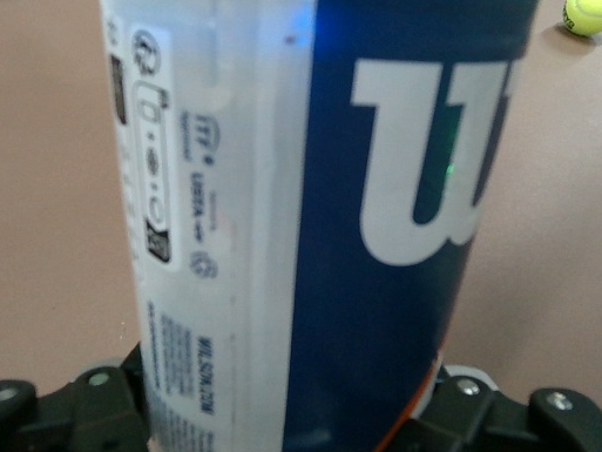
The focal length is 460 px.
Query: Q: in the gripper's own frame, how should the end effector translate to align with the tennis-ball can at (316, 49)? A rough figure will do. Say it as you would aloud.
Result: Right by ten millimetres / up by eighty-seven millimetres
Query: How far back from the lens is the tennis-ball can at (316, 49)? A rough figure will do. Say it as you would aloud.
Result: Fifty-seven millimetres
